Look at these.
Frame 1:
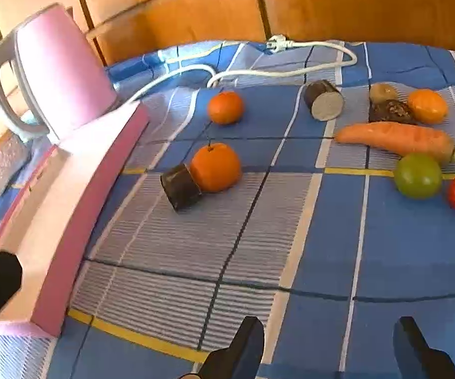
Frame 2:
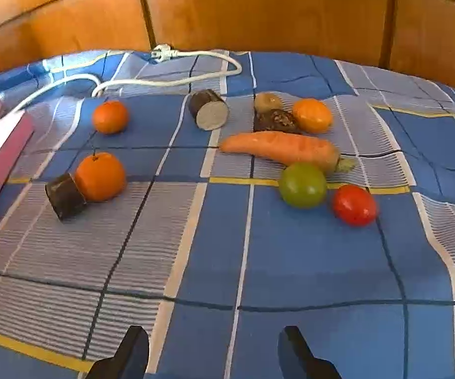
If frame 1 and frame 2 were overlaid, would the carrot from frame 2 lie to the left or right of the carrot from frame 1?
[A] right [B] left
[B] left
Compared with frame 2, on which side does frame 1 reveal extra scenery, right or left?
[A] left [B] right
[A] left
